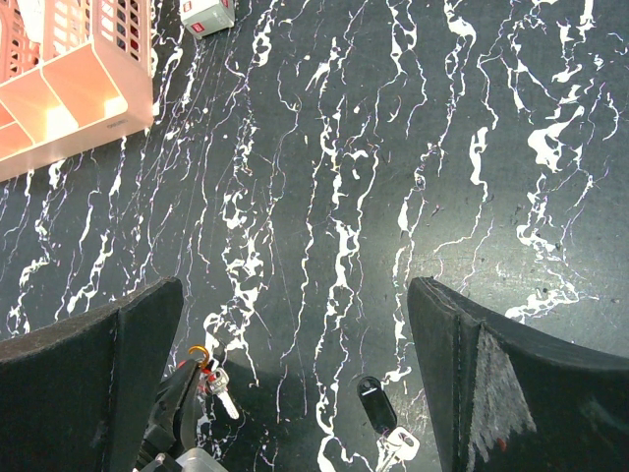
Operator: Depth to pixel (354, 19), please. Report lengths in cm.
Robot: About 40.6 centimetres.
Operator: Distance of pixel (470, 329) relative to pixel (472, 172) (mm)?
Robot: Somewhere around 274 millimetres.
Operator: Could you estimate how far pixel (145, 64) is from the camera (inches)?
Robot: About 19.6 inches from the camera.
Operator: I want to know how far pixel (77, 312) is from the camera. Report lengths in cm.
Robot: About 48.3 centimetres.
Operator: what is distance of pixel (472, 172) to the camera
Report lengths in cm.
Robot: The camera is 33.7 centimetres from pixel (472, 172).
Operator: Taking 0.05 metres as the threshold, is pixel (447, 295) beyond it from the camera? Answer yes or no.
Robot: Yes.
